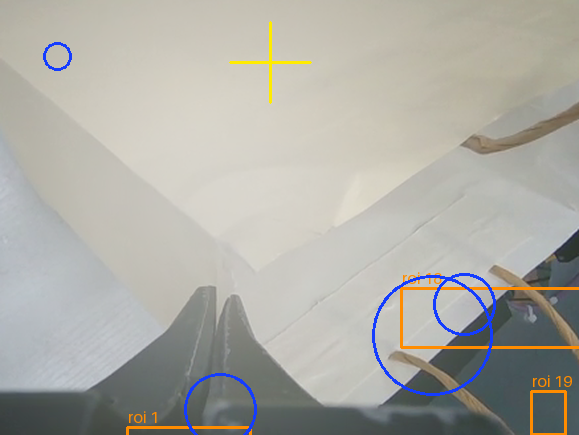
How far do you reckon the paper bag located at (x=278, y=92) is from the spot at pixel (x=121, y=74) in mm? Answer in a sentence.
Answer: The spot at pixel (x=121, y=74) lies at a distance from the paper bag located at (x=278, y=92) of about 63 millimetres.
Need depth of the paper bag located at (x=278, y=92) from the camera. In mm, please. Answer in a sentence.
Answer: As far as I can tell, the paper bag located at (x=278, y=92) is 176 millimetres from the camera.
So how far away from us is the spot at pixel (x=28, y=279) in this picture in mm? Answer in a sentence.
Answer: The picture puts the spot at pixel (x=28, y=279) at a depth of 335 millimetres.
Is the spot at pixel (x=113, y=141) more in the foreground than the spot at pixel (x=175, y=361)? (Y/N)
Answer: N
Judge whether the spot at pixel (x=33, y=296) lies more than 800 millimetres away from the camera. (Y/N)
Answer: N
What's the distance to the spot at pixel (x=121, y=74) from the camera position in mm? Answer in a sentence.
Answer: As far as I can tell, the spot at pixel (x=121, y=74) is 193 millimetres from the camera.
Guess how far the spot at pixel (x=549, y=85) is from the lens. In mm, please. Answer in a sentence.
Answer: The range from the camera to the spot at pixel (x=549, y=85) is 172 millimetres.
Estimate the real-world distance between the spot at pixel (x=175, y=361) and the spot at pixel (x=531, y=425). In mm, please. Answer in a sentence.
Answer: The distance of the spot at pixel (x=175, y=361) from the spot at pixel (x=531, y=425) is about 602 millimetres.
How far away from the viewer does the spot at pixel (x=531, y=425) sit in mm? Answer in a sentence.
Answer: The spot at pixel (x=531, y=425) appears at a camera distance of 582 millimetres.
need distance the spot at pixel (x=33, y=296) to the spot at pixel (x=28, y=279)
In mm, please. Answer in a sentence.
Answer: Measured in 3D, the distance from the spot at pixel (x=33, y=296) to the spot at pixel (x=28, y=279) is 12 millimetres.
